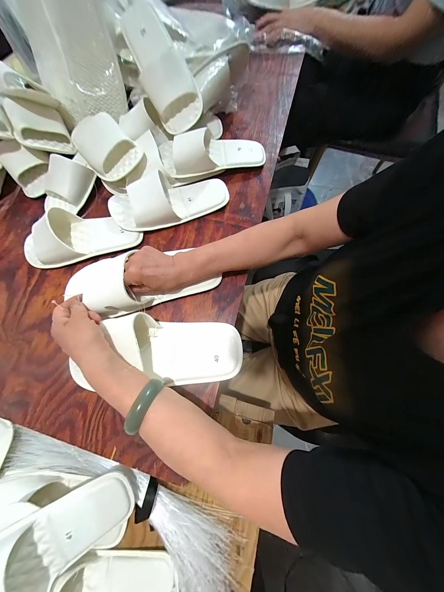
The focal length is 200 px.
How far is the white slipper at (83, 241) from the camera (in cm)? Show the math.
Edges: (28, 262), (143, 233)
Actual size across the view ≈ 22.7 cm
Size in the image = √((143 − 28)² + (262 − 233)²) = 119 px
Distance = focal length × actual size / size in the image = 200 × 22.7 / 119 = 38.2 cm
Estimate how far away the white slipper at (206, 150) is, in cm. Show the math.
Edges: (162, 161), (261, 144)
Actual size across the view ≈ 20.9 cm
Size in the image = √((261 − 162)² + (161 − 144)²) = 100 px
Distance = focal length × actual size / size in the image = 200 × 20.9 / 100 = 41.8 cm
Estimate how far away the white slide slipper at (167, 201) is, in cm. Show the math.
Edges: (109, 214), (224, 183)
Actual size across the view ≈ 23.4 cm
Size in the image = √((224 − 109)² + (214 − 183)²) = 119 px
Distance = focal length × actual size / size in the image = 200 × 23.4 / 119 = 39.3 cm
